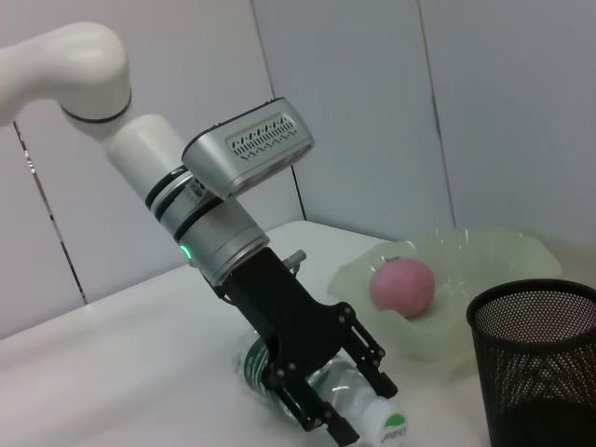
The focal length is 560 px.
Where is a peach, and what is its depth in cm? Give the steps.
Location: (402, 288)
Endpoints: (372, 276), (434, 297)
Apparent size = √((434 - 372)² + (297 - 276)²) = 65 px
Real size ≈ 6.6 cm
Distance = focal length × real size / apparent size = 560 × 6.6 / 65 = 56.9 cm
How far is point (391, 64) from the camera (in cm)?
69.3
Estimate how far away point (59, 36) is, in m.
0.388
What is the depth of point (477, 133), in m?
0.611
